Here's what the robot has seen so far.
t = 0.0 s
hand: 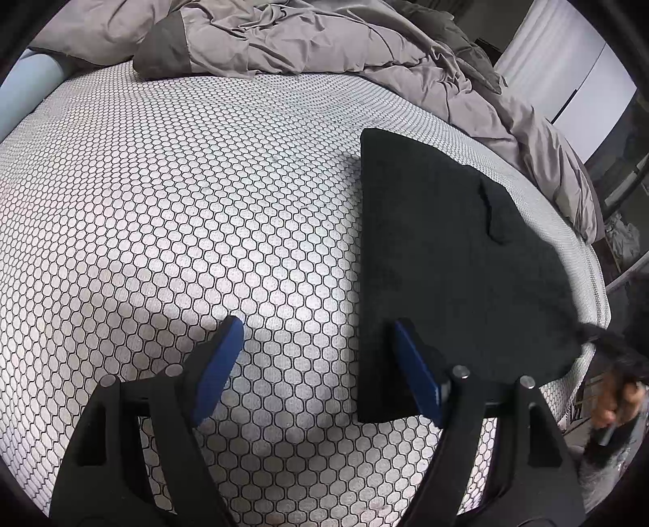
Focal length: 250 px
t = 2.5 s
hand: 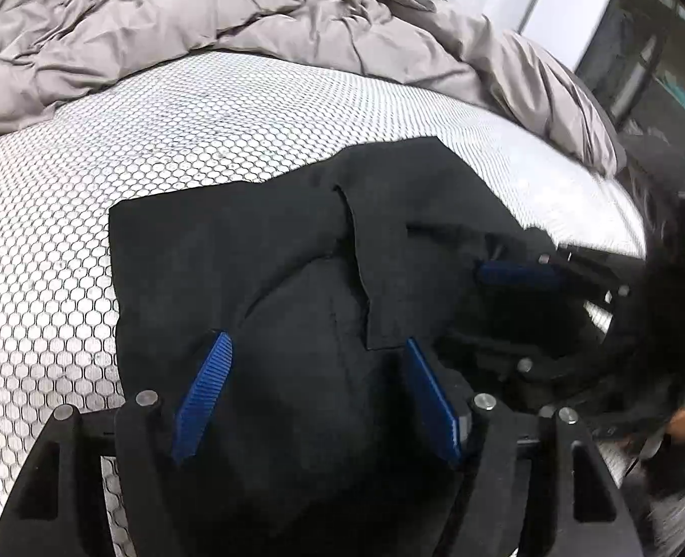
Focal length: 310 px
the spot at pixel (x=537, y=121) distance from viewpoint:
59 centimeters
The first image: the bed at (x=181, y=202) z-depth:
17 centimeters
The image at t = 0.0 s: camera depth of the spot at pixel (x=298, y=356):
14 centimeters
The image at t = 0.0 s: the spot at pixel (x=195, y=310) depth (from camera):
13 centimeters
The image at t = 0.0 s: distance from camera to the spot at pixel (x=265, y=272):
16 centimeters
